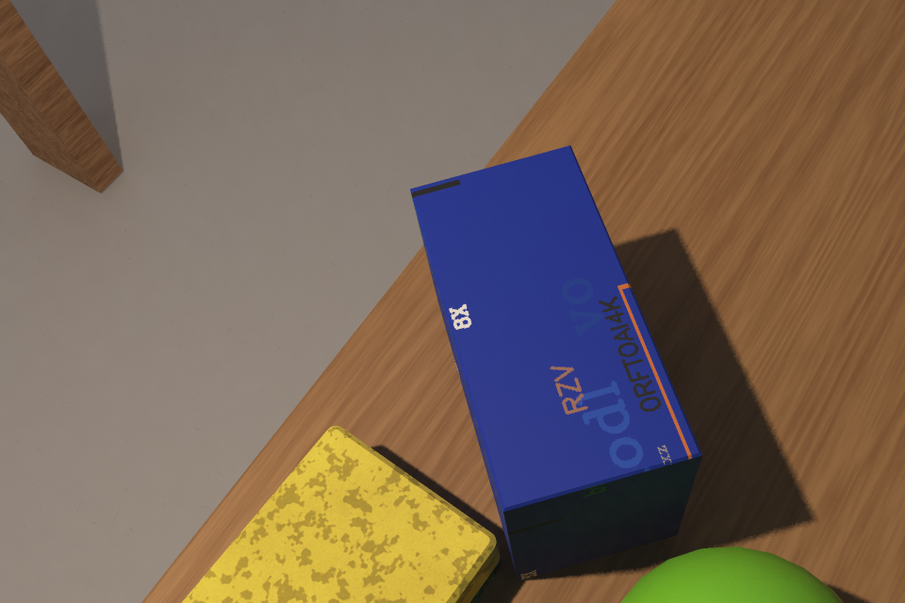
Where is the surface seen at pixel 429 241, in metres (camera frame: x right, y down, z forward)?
(-0.008, -0.020, 0.306)

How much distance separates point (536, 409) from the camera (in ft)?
0.887

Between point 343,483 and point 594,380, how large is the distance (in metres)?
0.100

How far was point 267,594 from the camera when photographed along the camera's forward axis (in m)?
0.302

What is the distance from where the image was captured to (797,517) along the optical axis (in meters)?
0.323

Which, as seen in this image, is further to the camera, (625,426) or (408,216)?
(408,216)

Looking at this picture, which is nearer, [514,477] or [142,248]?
[514,477]

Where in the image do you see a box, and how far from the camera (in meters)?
[555,364], 0.277 meters

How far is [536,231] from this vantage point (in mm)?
303

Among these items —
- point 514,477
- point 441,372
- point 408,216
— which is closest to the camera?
point 514,477

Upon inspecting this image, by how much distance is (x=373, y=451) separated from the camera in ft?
1.067

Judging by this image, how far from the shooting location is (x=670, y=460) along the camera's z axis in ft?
0.846

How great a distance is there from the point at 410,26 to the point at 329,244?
0.506 m

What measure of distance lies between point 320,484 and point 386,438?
43 mm

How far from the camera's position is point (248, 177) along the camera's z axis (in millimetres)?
1597

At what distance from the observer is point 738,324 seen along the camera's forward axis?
364 mm

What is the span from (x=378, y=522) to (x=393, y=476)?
0.055 ft

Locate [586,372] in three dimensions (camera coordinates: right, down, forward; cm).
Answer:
(4.0, 2.1, 27.5)
